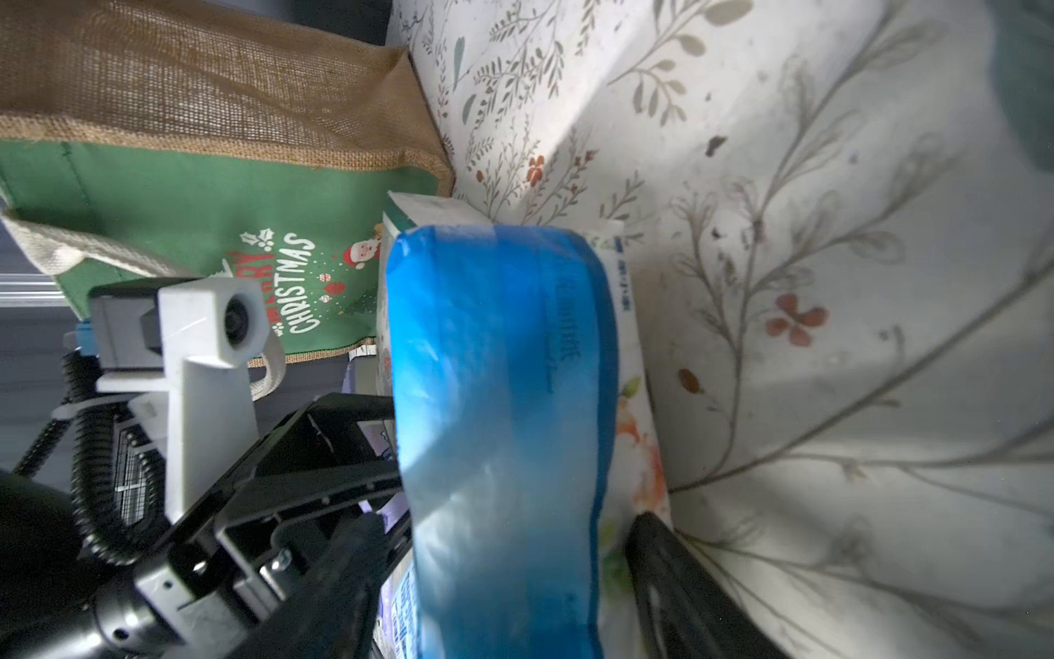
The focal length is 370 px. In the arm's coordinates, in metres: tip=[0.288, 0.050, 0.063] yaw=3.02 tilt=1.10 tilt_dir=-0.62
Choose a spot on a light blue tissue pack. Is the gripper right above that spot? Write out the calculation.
Light blue tissue pack: pixel (499, 298)
Where the gripper would land: (662, 483)
Offset right in the image ≈ 0.010 m (as if seen from straight overhead; perspective puts the point's pixel left of the landing spot)
Offset up in the image ≈ 0.056 m
Image right, in the arm's axes = (cos(yaw), sin(yaw)) = (cos(3.02), sin(3.02)) = (-0.993, 0.121)
Image up, in the arm's axes = (-sin(yaw), cos(yaw)) = (-0.121, -0.993)
Move = offset right · image right + offset up · image up = 0.010 · (-0.993, 0.121) + 0.056 · (-0.121, -0.993) = (-0.017, -0.054) m
Goal = tip + move = (0.288, 0.050) + (-0.017, -0.054) = (0.271, -0.004) m
Length of the move = √((-0.017)² + (-0.054)²) = 0.057 m
Lined up (within 0.02 m)? 0.057 ≥ 0.02, so no
